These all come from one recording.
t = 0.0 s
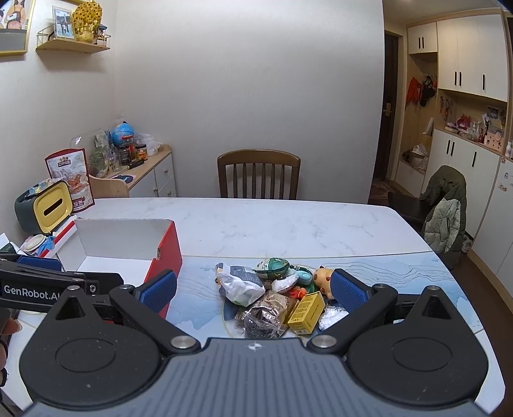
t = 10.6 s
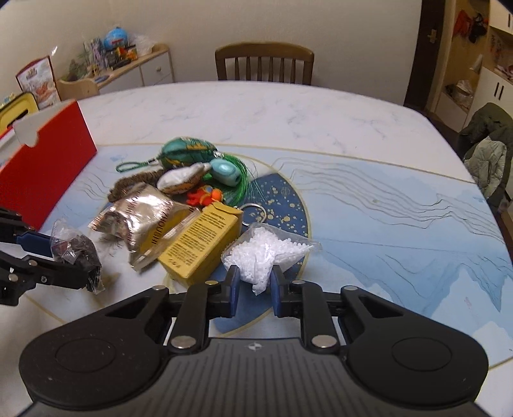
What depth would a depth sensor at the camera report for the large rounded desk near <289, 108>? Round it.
41 centimeters

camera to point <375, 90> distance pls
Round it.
100 centimeters

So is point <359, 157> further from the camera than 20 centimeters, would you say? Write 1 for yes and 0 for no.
1

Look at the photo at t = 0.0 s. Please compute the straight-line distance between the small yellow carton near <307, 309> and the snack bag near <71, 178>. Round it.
82 centimeters

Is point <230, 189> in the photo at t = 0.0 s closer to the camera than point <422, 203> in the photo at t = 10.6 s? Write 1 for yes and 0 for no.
0

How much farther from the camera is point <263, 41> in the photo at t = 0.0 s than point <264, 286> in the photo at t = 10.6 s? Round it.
91 centimeters

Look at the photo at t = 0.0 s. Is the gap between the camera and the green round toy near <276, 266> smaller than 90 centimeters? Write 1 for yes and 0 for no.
1

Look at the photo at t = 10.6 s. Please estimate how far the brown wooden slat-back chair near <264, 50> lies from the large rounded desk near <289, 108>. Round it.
70 centimeters

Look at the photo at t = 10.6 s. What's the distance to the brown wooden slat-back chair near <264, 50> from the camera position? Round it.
87 centimeters

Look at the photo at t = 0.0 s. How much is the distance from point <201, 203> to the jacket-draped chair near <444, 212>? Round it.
135 centimeters

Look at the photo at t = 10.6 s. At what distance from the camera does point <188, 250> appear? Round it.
18 centimeters

